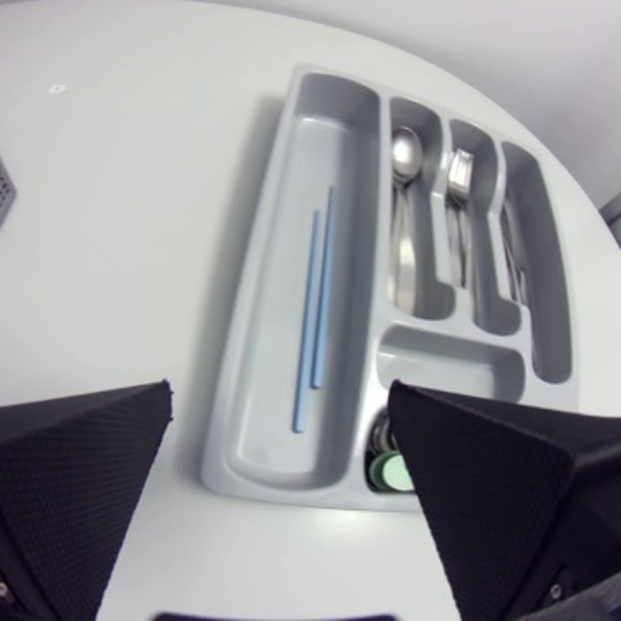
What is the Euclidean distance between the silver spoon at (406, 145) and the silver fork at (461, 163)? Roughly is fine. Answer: Straight line: 7 centimetres.
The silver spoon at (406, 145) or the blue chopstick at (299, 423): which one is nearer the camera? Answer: The blue chopstick is closer.
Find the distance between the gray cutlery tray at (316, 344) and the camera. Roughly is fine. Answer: It's 27 centimetres away.
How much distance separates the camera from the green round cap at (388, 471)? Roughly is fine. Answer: The depth is 22 centimetres.
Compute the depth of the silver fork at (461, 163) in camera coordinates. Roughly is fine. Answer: Roughly 37 centimetres from the viewpoint.
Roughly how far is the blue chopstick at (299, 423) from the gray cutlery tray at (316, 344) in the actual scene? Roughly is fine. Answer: ~6 centimetres
